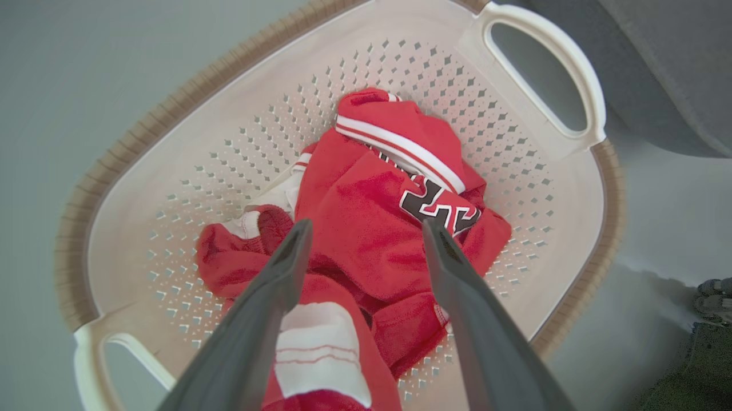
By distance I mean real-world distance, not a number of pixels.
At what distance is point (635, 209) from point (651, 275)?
3.54 inches

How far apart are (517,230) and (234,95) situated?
0.242m

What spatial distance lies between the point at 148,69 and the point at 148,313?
0.252 meters

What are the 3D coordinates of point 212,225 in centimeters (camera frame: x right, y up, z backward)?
(-12.4, -2.4, -22.7)

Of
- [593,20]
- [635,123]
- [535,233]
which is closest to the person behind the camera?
[535,233]

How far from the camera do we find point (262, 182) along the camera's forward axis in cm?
25.0

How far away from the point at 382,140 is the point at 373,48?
0.073 metres

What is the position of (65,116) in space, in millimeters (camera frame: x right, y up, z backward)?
(-294, 79, -260)

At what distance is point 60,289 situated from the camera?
0.111 m

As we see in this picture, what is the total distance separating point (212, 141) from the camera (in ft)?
0.559

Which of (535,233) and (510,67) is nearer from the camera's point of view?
(510,67)

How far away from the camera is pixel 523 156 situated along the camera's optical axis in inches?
9.15

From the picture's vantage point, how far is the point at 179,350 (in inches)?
6.03

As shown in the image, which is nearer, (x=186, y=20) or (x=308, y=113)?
(x=308, y=113)

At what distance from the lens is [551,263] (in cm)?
19.3

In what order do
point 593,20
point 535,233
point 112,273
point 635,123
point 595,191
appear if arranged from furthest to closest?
point 635,123 > point 593,20 > point 535,233 > point 595,191 > point 112,273

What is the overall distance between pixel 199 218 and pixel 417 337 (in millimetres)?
186

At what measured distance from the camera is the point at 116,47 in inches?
10.72

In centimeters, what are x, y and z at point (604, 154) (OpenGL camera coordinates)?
(15.9, 2.8, -18.1)

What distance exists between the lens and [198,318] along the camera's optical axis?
0.579 feet

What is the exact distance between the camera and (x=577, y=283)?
0.167 meters

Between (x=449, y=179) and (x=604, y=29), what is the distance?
0.209 meters
